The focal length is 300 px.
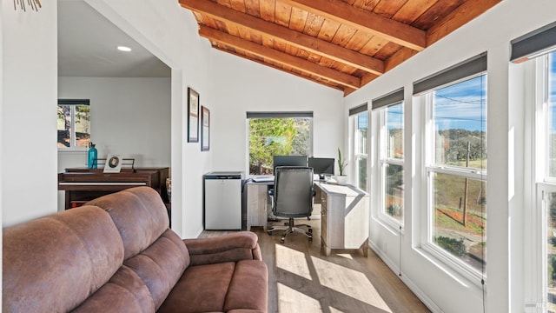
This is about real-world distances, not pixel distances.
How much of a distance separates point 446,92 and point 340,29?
128 cm

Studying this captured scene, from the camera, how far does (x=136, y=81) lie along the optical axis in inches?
191

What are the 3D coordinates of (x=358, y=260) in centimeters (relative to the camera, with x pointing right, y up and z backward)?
(94, -121, -352)

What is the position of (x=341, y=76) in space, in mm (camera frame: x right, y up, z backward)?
(977, 1230, -4629)

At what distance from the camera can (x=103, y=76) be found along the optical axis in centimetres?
472

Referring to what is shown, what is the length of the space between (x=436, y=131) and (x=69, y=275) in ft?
9.00

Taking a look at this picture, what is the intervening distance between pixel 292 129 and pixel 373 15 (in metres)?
3.06

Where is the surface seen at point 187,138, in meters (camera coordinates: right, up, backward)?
(-1.07, 0.21, -3.57)

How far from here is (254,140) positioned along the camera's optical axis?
5.50 m

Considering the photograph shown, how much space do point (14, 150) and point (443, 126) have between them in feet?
9.15

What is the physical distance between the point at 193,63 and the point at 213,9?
30.7 inches

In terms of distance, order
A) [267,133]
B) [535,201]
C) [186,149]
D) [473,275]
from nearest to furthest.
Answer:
1. [535,201]
2. [473,275]
3. [186,149]
4. [267,133]

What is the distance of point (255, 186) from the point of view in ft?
15.7

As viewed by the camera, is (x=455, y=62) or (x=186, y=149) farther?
(x=186, y=149)

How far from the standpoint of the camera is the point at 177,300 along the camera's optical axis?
5.43 ft

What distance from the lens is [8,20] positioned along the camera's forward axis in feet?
3.65

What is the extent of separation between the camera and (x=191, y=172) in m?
3.86

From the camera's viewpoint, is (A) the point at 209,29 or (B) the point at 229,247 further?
(A) the point at 209,29

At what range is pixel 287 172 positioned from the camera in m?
4.20

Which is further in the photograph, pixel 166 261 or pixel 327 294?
pixel 327 294

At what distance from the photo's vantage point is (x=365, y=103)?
423 centimetres

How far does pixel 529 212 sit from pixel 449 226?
34.7 inches

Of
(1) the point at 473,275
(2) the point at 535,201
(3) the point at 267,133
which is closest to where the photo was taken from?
(2) the point at 535,201
